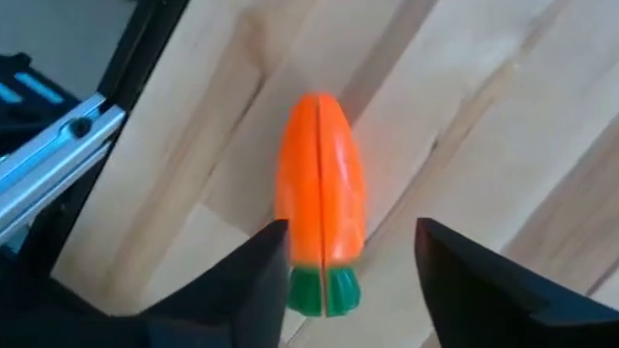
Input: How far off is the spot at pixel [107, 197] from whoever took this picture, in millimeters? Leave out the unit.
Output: 216
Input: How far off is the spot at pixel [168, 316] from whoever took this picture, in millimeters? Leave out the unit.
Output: 57
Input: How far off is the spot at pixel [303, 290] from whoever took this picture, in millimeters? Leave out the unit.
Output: 152
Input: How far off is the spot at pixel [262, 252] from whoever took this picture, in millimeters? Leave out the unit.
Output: 82
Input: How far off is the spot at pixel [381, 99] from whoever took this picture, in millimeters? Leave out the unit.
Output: 181
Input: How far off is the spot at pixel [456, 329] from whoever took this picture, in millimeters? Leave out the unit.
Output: 80
